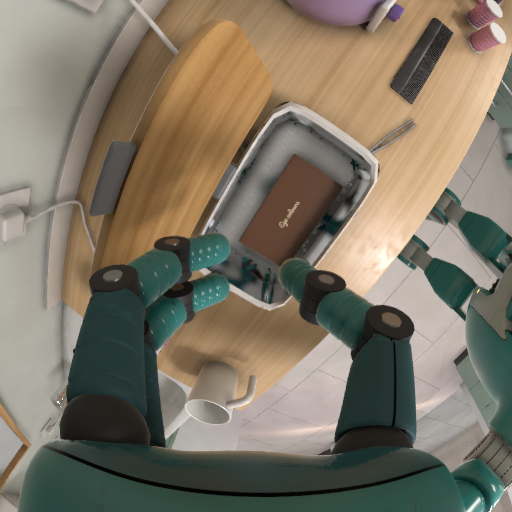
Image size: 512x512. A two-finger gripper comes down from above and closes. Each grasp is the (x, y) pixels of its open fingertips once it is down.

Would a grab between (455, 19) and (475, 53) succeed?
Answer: No

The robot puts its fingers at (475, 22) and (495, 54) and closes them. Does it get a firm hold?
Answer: Yes

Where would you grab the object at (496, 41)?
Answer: [[475, 22], [496, 53]]

